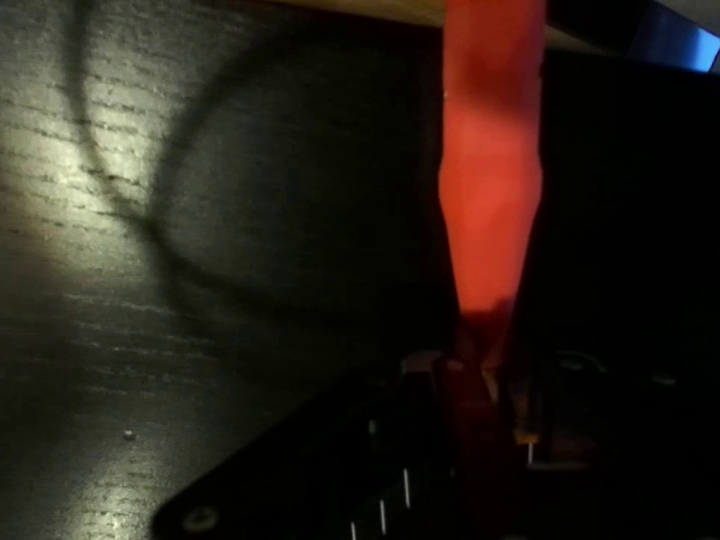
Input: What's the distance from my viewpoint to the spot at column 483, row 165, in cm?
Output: 13.3 centimetres
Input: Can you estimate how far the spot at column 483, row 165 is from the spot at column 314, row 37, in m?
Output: 0.058 metres
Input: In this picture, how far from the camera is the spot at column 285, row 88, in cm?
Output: 15.3 centimetres
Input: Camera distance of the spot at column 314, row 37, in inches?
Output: 5.9 inches
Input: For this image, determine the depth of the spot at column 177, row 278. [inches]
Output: 6.6 inches
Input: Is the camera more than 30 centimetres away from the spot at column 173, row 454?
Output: no
